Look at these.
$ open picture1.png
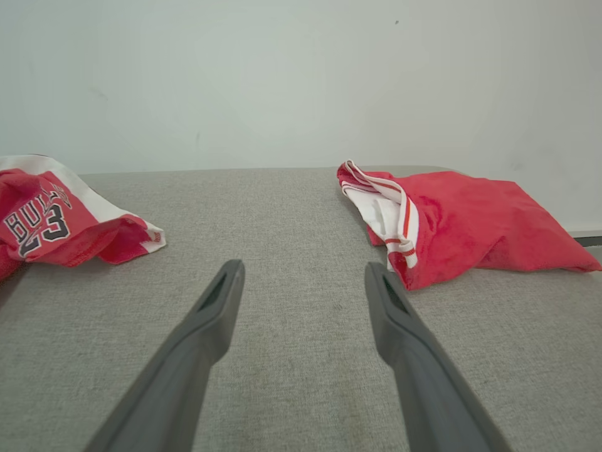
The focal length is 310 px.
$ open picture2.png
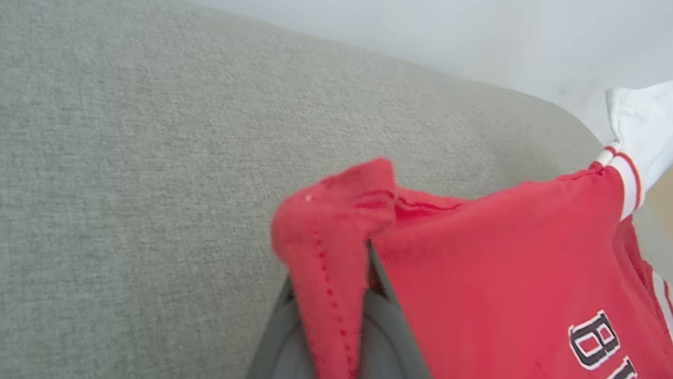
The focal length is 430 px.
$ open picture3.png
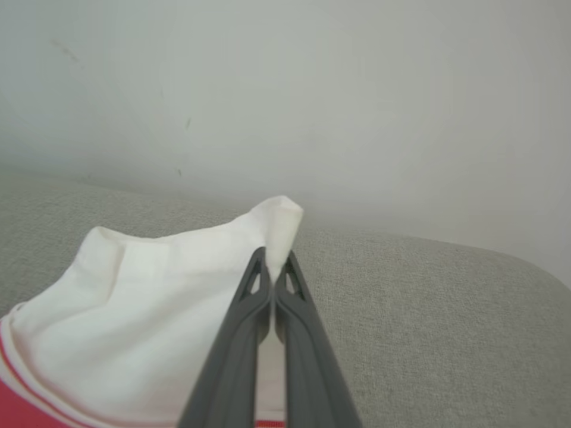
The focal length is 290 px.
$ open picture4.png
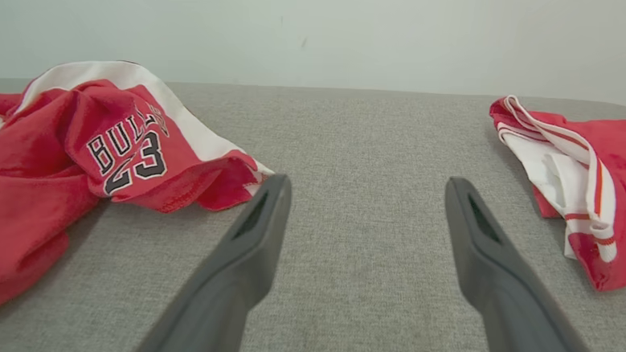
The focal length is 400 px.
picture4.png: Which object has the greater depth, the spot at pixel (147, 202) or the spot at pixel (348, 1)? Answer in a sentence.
The spot at pixel (348, 1) is the farther one.
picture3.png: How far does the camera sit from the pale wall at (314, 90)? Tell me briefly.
About 362mm.
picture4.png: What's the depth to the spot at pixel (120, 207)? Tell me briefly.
265mm or so.
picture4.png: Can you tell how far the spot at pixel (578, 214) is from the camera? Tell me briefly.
Estimated at 212mm.
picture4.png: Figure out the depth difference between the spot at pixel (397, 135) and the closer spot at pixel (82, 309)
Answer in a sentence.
The gap is 120mm.
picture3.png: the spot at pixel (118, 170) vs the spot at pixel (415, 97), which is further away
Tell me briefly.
The spot at pixel (118, 170), I'd say.
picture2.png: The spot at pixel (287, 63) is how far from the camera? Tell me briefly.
Close to 267mm.
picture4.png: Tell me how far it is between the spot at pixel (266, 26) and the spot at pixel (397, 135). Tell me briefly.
Close to 383mm.
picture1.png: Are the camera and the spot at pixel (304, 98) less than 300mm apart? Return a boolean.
false
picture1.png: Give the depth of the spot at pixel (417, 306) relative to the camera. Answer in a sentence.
The camera is 220mm from the spot at pixel (417, 306).
